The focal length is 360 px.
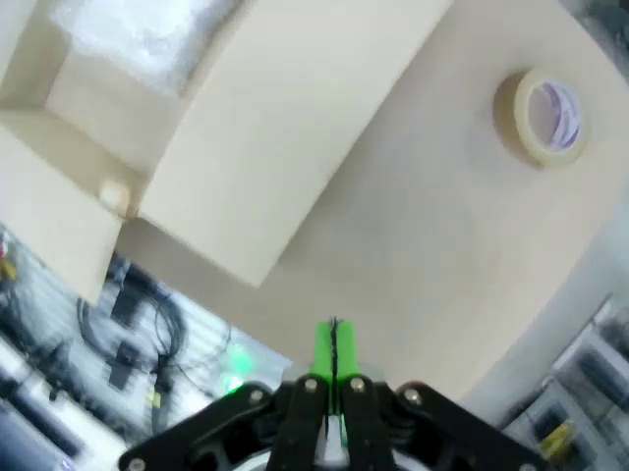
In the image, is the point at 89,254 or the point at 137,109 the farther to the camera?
the point at 137,109

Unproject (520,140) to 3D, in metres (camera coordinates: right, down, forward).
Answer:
(0.209, -0.106, 0.306)

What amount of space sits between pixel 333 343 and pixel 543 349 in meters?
1.88

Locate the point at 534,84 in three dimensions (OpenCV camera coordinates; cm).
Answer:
(22.3, -16.3, 28.3)

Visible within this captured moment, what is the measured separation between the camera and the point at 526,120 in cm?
29.4

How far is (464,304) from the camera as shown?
0.41 m

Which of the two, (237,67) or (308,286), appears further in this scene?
(308,286)

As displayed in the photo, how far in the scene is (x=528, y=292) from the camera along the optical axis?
40.1cm

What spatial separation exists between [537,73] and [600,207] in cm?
22.1

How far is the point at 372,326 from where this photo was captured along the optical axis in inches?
16.51

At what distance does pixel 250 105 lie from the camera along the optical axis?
252 mm

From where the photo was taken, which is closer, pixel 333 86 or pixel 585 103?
pixel 333 86

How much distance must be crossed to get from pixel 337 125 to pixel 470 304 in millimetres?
289

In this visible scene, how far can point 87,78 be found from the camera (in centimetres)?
33.2

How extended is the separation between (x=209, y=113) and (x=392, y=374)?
1.257ft

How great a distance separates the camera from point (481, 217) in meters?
0.38

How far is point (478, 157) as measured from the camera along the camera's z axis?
35.6cm

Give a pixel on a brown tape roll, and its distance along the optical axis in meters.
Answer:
[549, 115], 0.336 meters
